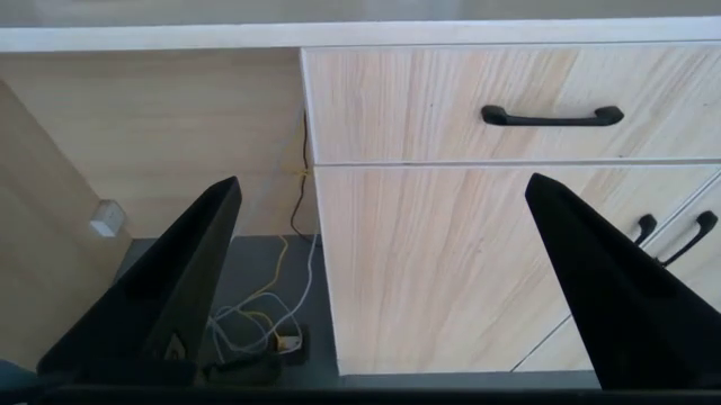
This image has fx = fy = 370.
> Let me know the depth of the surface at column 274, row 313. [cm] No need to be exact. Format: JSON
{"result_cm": 113}
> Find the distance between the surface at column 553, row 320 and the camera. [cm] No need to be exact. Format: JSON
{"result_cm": 76}
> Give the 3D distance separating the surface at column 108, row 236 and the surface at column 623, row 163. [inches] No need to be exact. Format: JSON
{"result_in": 53}
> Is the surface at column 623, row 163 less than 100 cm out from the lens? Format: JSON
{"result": true}
